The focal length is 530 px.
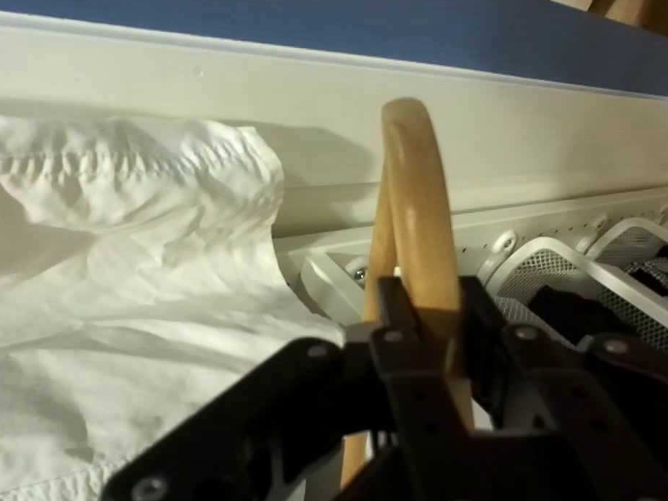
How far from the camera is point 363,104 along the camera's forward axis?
0.339m

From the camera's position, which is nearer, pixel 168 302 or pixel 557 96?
pixel 168 302

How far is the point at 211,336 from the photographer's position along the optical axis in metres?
0.250

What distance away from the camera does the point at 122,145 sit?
223 mm

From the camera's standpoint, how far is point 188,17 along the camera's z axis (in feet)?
0.828

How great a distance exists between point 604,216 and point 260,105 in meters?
0.493

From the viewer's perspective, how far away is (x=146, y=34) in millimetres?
245

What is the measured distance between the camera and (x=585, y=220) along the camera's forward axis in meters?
0.607

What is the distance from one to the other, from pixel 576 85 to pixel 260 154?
34.7cm

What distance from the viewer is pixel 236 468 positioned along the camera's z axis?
3.31 inches

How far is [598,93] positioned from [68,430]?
0.505m

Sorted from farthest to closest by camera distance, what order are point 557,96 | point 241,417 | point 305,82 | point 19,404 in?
point 557,96
point 305,82
point 19,404
point 241,417

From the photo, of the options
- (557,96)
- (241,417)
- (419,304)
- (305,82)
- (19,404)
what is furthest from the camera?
(557,96)

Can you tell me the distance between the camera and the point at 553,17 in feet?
1.353

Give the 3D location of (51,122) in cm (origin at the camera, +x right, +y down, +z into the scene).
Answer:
(-10.9, -4.9, 20.6)

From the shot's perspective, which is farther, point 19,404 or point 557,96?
point 557,96

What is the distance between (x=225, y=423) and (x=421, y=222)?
7.5 centimetres

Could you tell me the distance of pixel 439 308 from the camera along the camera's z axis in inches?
5.57

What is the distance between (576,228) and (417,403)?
0.579 metres

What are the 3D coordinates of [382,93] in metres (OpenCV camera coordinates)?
(0.031, -0.101, 0.344)

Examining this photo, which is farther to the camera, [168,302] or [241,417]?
[168,302]

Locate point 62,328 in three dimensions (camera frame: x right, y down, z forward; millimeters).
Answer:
(-127, 37, 250)

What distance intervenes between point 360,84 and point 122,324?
19.6 cm
